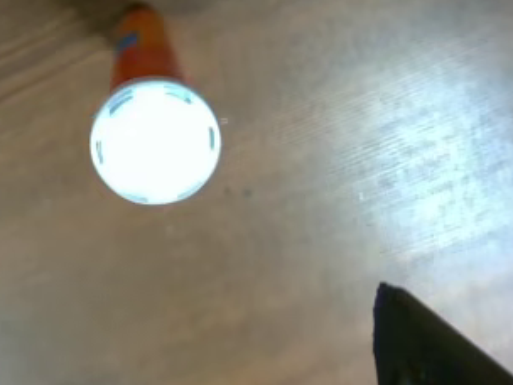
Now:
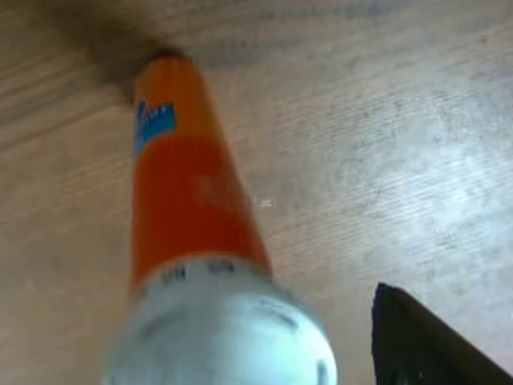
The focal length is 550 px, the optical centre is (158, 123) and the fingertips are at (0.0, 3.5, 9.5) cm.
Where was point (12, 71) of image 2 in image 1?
[24, 28]
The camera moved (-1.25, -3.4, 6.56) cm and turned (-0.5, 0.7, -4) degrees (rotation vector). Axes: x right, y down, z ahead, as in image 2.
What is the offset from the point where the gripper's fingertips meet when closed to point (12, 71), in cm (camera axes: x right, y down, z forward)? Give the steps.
Match in image 1: (24, 28)
Lens distortion: small
Without the rotation = (24, 28) rotated by (0.5, -0.7, 4) degrees = (24, 13)
Parallax in y = 13 - 71 = -58 px
Pixels from centre = 13 - 123 = -110 px
Depth = (focal length * move down - pixels from centre * move ahead) / parallax = (550 * (-3.4) - (-110) * 6.56) / (-58) = (-1870 - (-721.6)) / (-58) = -1148.4 / (-58) = 19.8 cm
Right of the camera = (x - centre x) * depth / focal length = (12 - 158) * 19.8 / 550 = -5.3 cm
Down from the camera = (y - centre y) * depth / focal length = (71 - 123) * 19.8 / 550 = -1.9 cm
From the fingertips = (right, down, depth) - fingertips = (-5.3, -1.9, 19.8) - (0.0, 3.5, 9.5) = (-5.3, -5.4, 10.3) cm
Between the fingers? no
